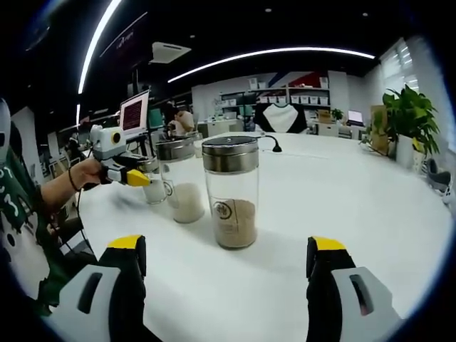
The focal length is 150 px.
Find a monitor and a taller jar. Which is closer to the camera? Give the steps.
Monitor: at (133, 110), depth ≈ 72.4 cm
Taller jar: at (230, 157), depth ≈ 12.1 cm
Compare the depths: 12.1 < 72.4
Closer to the camera: taller jar
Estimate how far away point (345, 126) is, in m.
1.982
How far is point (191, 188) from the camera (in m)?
0.202
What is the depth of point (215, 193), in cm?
13.9
